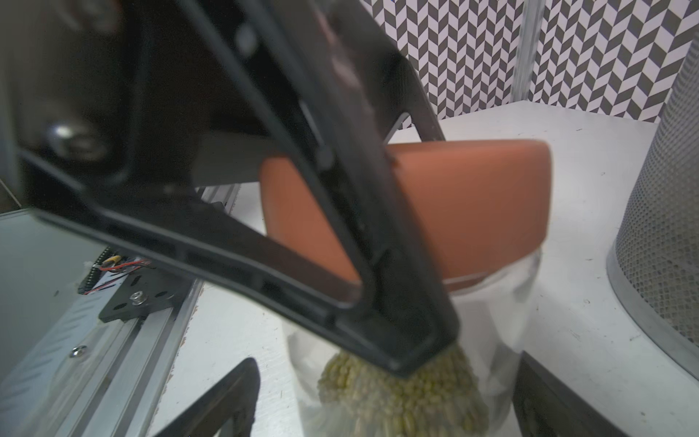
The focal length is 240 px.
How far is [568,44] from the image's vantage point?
1.683ft

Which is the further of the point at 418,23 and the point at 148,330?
the point at 418,23

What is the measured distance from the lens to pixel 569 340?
0.150 m

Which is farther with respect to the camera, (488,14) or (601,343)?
(488,14)

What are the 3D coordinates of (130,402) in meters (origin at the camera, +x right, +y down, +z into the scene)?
(-0.149, 0.109, 0.160)

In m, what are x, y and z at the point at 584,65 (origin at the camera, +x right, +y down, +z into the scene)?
(0.459, -0.299, 0.492)

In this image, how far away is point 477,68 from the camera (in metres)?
0.582

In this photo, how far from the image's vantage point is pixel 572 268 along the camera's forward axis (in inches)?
7.60

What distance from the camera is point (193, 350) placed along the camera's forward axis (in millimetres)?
182

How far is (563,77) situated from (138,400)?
2.674 feet

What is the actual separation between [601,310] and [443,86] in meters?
0.554

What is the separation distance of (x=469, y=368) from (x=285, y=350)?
0.142 meters

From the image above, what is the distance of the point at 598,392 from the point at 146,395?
0.268 m

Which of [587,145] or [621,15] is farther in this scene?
[621,15]

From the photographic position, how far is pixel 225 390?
0.257 ft

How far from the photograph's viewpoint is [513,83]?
621 millimetres

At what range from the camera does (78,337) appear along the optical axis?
20.5 centimetres
